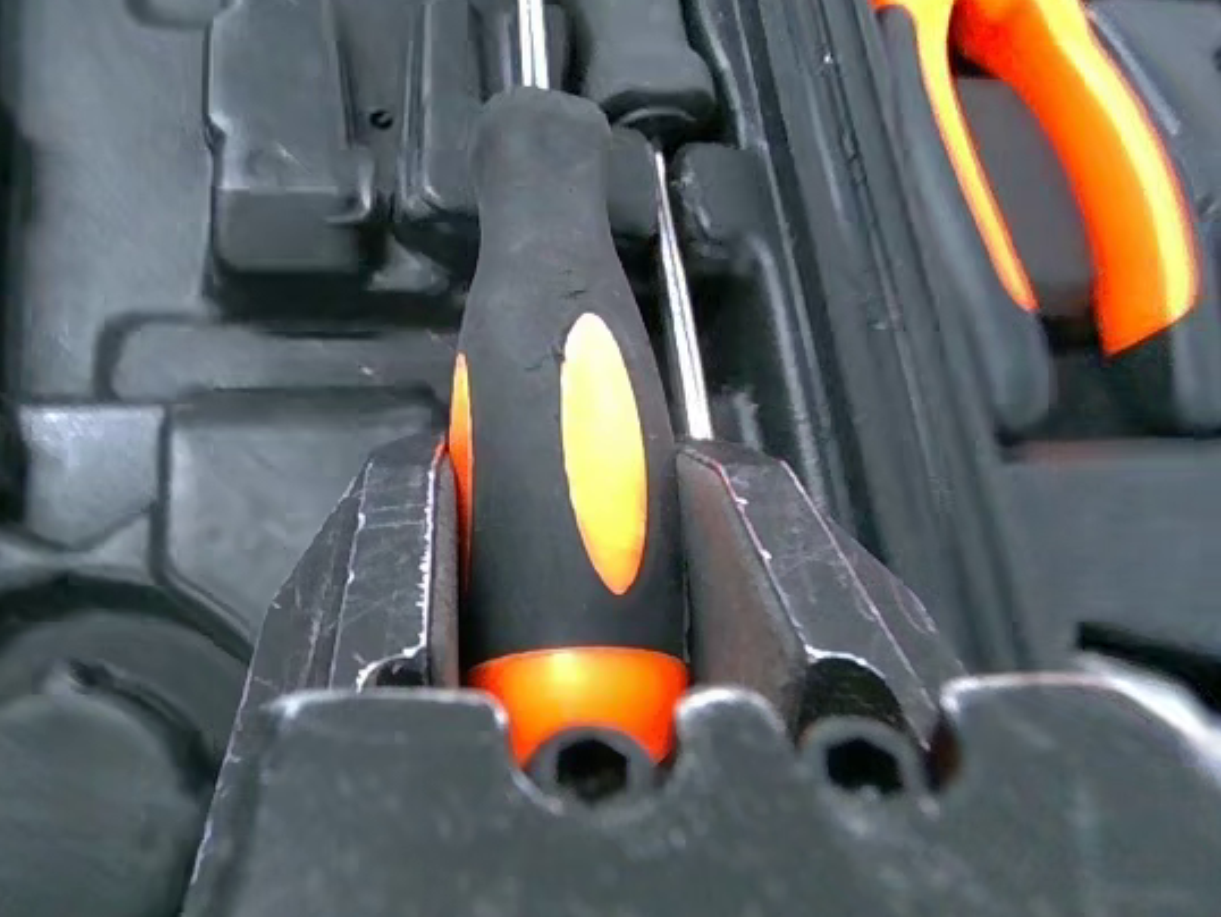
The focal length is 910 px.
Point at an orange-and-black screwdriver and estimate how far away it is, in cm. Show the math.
Location: (548, 237)
Edge pixels: (461, 334), (643, 324)
Size in the image = sqrt((643 - 461)^2 + (334 - 324)^2) = 182 px
True size ≈ 1.9 cm
Distance = focal length * true size / size in the image = 910 * 1.9 / 182 = 9.5 cm
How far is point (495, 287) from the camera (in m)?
0.096
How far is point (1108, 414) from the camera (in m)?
0.144
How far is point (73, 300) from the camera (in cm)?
13.1
